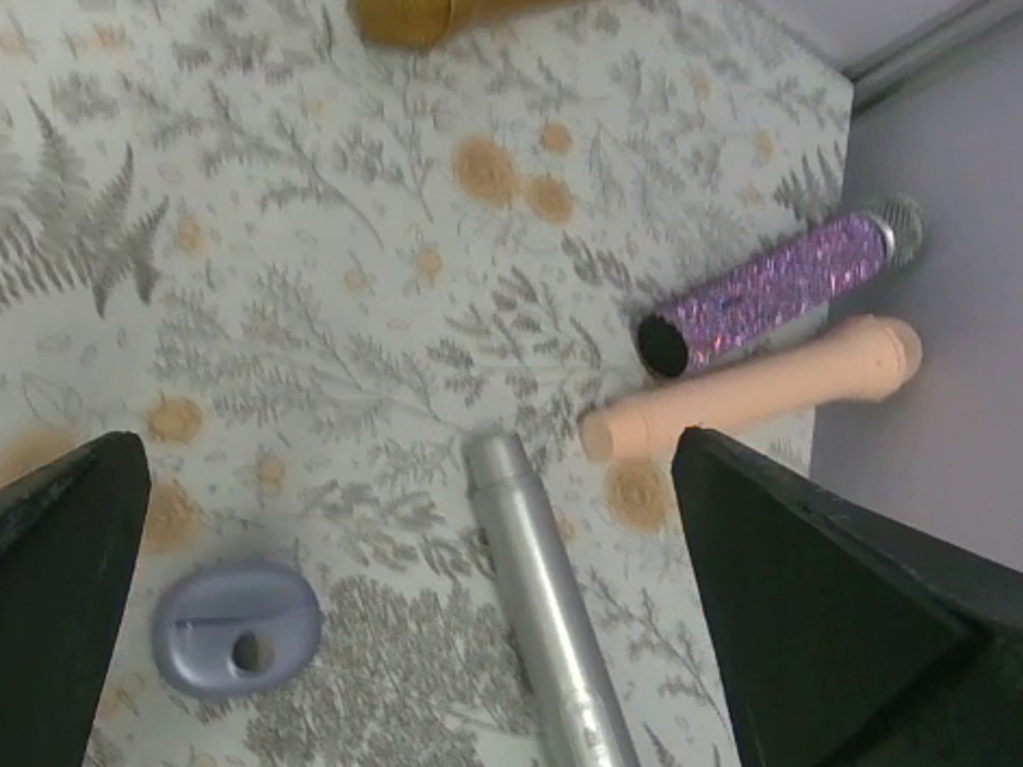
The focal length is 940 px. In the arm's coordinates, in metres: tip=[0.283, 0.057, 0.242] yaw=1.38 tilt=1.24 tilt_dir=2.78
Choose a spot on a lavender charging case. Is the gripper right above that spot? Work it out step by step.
Lavender charging case: pixel (235, 627)
Spot straight below the gripper: (132, 567)
Offset right in the image ≈ 0.034 m
Offset up in the image ≈ -0.022 m
Image right, in the arm's axes = (cos(yaw), sin(yaw)) = (cos(1.38), sin(1.38)) = (0.190, 0.982)
Image up, in the arm's axes = (-sin(yaw), cos(yaw)) = (-0.982, 0.190)
Move = offset right · image right + offset up · image up = 0.034 · (0.190, 0.982) + (-0.022) · (-0.982, 0.190) = (0.028, 0.029) m
New position = tip + move = (0.283, 0.057) + (0.028, 0.029) = (0.311, 0.086) m
Length of the move = √(0.028² + 0.029²) = 0.040 m
Lined up (within 0.02 m)? 0.040 ≥ 0.02, so no
